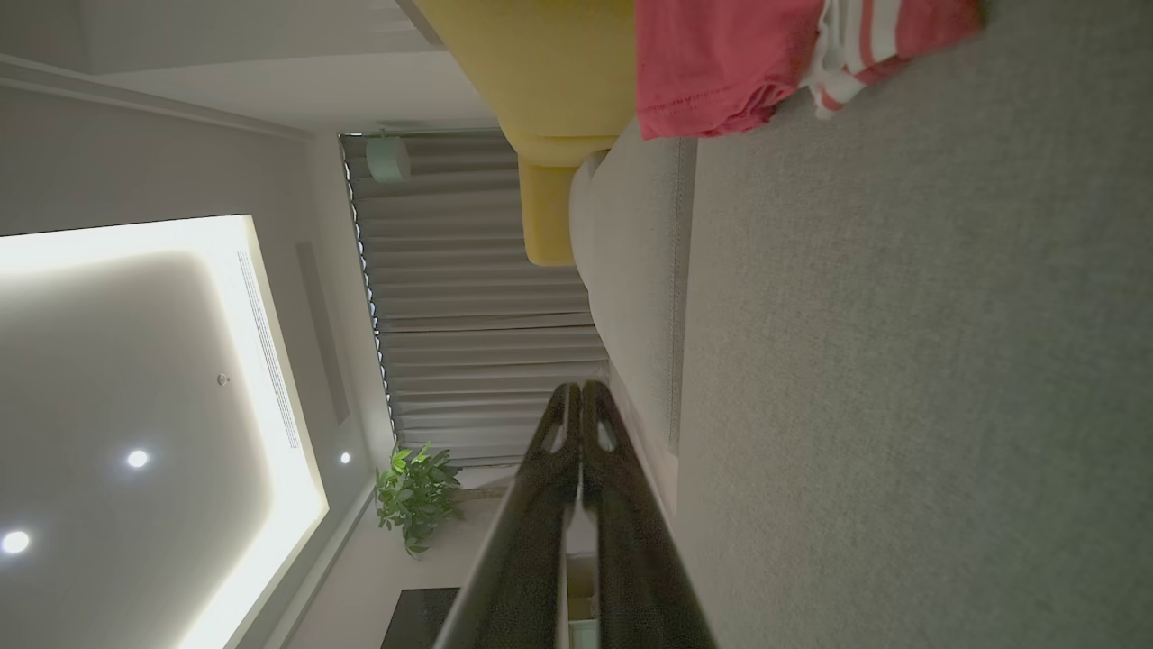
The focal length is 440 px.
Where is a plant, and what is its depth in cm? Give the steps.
Pixel: (418, 485)
Edges: (378, 503), (453, 497)
Apparent size = sqrt((453 - 378)**2 + (503 - 497)**2) = 75 px
True size ~ 55.6 cm
Depth = focal length * true size / apparent size = 440 * 55.6 / 75 = 326.2 cm
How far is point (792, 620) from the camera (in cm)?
20.6
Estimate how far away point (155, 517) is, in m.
2.093
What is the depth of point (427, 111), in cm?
251.8
